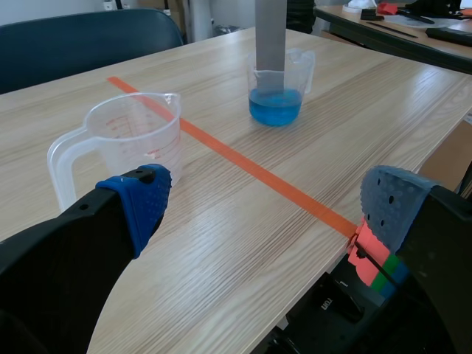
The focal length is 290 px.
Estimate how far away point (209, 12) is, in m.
2.073
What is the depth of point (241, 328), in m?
0.215
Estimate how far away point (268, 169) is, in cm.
35.6
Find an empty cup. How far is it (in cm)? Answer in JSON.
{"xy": [133, 144], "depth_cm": 25.4}
